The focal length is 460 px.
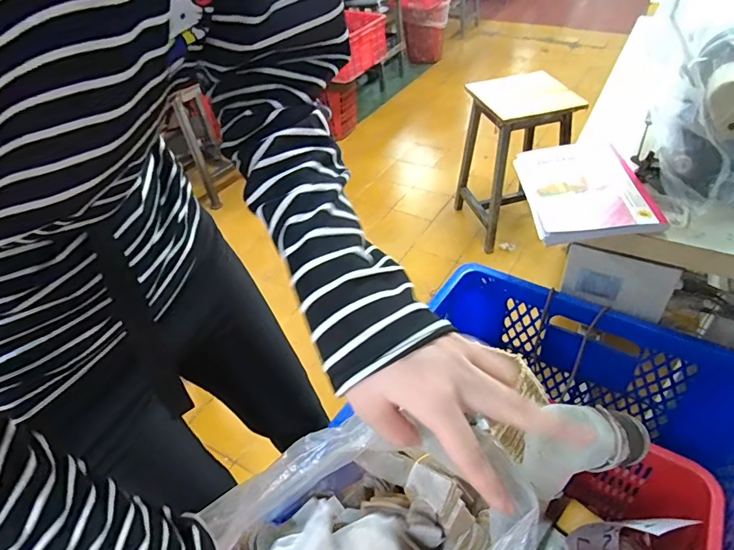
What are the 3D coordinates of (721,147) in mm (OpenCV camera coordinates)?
(464, -167, 573)

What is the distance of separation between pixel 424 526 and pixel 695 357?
0.480 meters

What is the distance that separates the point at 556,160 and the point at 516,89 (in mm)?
1068

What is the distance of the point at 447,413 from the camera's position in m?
0.246

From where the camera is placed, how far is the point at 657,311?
68.9 cm

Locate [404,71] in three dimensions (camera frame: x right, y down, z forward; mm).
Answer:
(224, -1162, 2702)

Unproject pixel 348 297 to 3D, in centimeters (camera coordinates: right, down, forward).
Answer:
(-1.0, 1.4, 27.1)

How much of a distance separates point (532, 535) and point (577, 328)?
1.704 ft

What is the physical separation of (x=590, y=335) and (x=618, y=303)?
6.9 centimetres

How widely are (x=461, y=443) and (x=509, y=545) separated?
3.19 inches

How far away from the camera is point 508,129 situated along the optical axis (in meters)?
1.353

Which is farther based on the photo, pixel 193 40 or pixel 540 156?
pixel 540 156

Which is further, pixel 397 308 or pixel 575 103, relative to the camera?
pixel 575 103

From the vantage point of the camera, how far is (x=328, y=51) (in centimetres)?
35.3

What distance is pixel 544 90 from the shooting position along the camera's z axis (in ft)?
5.092

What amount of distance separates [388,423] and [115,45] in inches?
9.86

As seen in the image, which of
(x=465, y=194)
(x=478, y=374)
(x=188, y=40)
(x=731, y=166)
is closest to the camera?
(x=478, y=374)

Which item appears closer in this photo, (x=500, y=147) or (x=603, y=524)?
(x=603, y=524)

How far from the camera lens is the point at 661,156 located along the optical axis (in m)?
0.654

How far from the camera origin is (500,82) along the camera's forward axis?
173.6 centimetres

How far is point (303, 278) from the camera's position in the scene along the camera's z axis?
0.912 ft

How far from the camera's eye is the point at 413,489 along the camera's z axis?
43.7cm

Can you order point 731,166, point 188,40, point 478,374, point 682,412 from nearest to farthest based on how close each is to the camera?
point 478,374
point 188,40
point 731,166
point 682,412
